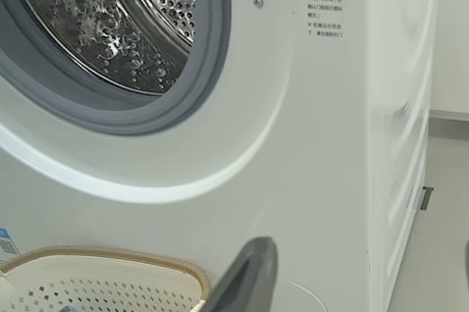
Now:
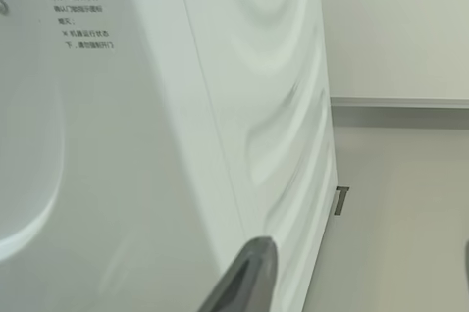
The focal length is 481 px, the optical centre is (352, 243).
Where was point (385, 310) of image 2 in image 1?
[467, 291]
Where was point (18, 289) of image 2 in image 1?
[196, 224]
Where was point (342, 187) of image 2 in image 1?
[428, 188]
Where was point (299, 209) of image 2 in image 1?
[402, 198]
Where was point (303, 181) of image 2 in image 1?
[409, 170]
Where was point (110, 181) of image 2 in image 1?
[304, 138]
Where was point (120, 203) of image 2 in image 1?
[306, 157]
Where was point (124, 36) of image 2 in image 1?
[352, 30]
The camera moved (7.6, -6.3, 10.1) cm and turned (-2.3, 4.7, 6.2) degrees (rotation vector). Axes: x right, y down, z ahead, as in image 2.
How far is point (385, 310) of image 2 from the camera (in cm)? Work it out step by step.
In image 1: (467, 291)
Lens distortion: small
Corrected for the turn = (467, 291) rotated by (2.3, -4.7, -6.2) degrees = (429, 261)
Shift in y = 261 - 310 = -49 px
Pixels from centre = 261 - 243 = 18 px
Depth = (focal length × move down - pixels from centre × move ahead) / shift = (481 × (-6.3) - 18 × 10.1) / (-49) = (-3030.3 - 181.8) / (-49) = -3212.1 / (-49) = 65.6 cm
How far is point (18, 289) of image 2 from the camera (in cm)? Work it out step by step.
In image 1: (196, 224)
Lens distortion: too large to triangulate
Estimated depth ≈ 42.0 cm
